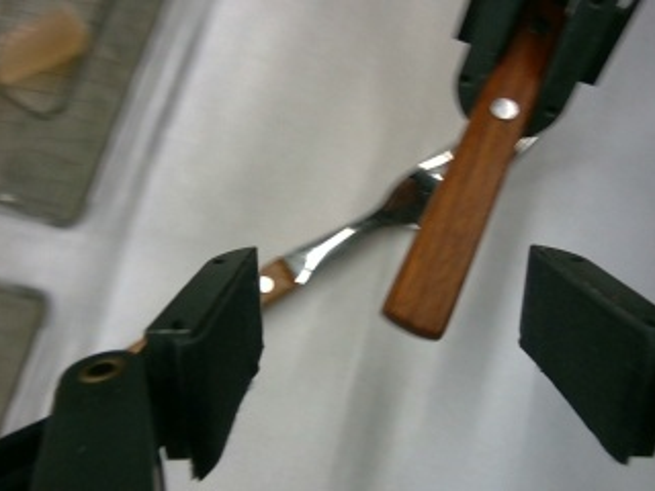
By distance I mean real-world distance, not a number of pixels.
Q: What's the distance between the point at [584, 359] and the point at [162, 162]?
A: ~179 millimetres.
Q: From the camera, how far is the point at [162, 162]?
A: ~199 millimetres.
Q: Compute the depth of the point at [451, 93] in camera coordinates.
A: ~181 millimetres.
